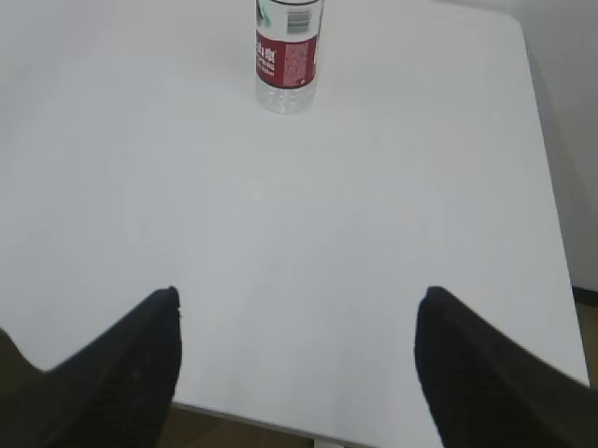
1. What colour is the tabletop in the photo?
The tabletop is white.
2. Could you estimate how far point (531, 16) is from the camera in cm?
66cm
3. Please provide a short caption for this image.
Gripper over a nearly empty table
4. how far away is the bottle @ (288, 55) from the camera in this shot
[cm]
43cm
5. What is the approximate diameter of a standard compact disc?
A standard compact disc is approximately 12 centimetres in diameter.
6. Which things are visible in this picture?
The picture shows a tabletop, the lower part of a clear bottle with a label, two dark gripper fingers and a little of the floor.
